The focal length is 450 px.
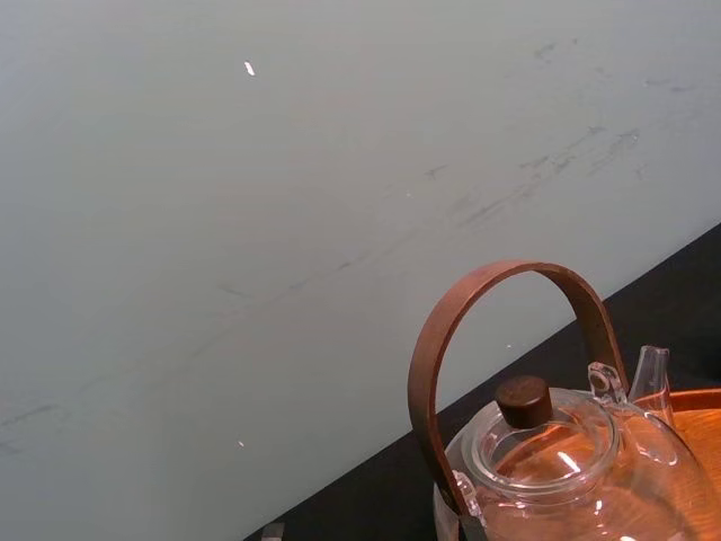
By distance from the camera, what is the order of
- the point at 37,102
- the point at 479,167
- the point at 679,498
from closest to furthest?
the point at 679,498 → the point at 37,102 → the point at 479,167

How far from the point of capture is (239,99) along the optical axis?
368 mm

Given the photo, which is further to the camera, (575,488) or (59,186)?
(59,186)

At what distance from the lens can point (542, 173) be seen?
0.454 meters

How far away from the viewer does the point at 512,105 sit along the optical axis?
430mm

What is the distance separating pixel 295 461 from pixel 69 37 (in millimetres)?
415

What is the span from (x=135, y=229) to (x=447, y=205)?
0.917 ft

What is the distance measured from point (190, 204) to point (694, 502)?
14.71 inches

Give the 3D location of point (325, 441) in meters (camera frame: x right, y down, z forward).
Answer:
(-0.040, 0.173, 0.452)

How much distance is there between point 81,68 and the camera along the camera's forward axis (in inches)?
13.31

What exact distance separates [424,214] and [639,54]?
0.281 metres

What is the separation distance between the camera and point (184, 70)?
1.161 ft

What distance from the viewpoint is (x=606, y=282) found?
501 millimetres

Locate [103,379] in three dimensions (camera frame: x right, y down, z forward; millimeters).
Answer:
(-229, 95, 388)

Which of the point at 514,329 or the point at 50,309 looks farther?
the point at 514,329

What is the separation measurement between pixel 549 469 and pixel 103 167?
1.223 ft

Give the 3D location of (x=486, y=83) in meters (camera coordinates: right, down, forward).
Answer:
(0.114, -0.176, 0.418)

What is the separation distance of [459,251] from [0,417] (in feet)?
1.424

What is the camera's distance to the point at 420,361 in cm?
19.1

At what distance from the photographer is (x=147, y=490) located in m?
0.418

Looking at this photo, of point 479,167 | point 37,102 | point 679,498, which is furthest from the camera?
point 479,167

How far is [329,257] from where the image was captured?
0.413m

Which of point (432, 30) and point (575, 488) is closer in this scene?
point (575, 488)
